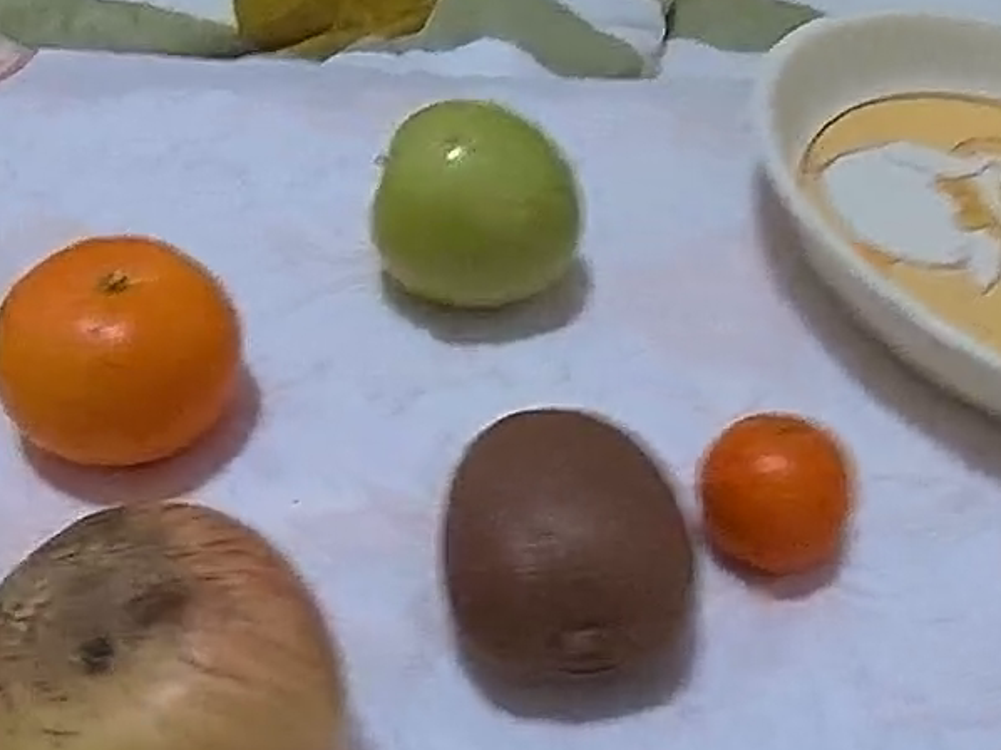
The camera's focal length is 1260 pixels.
To switch this shot from landscape to portrait, suppose you rotate it a quarter turn to the right, clockwise. Would the small mandarin at (775, 493) then sit below or above the kiwi? -> below
Sweeping your eyes right to left across the picture, which one do you see second, the kiwi or the small mandarin at (775, 493)? -> the kiwi
